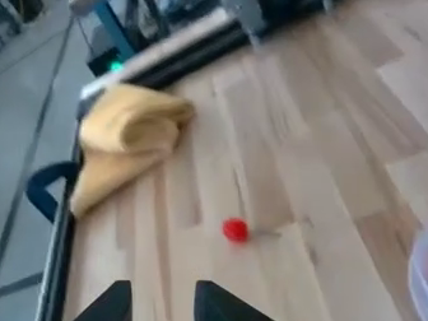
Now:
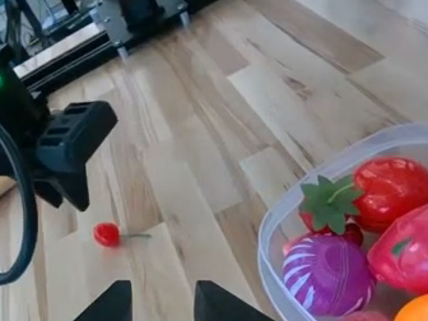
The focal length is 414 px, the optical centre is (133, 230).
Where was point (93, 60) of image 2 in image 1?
[222, 48]
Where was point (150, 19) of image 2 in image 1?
[289, 5]
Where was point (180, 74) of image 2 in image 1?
[319, 65]
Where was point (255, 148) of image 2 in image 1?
[406, 150]
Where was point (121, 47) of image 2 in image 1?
[253, 35]
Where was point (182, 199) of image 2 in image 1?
[318, 200]
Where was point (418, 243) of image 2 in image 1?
out of view
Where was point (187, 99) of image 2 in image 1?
[327, 93]
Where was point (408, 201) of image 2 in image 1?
out of view
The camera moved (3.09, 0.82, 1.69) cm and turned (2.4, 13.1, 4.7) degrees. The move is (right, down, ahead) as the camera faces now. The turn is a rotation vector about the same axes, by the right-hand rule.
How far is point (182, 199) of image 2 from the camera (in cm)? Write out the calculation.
In image 1: (318, 200)
Lens distortion: small
Corrected for the turn = (318, 200) rotated by (-2.4, -13.1, -4.7) degrees = (211, 209)
Shift in x = 211 - 182 = 29 px
Pixels from centre = 211 - 133 = 78 px
Depth = (focal length * move right - pixels from centre * move ahead) / shift = (414 * 3.09 - 78 * 1.69) / 29 = (1279.26 - 131.82) / 29 = 1147.44 / 29 = 39.6 cm
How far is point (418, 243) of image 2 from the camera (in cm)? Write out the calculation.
In image 1: out of view, so can't triangulate
Depth: about 21.2 cm
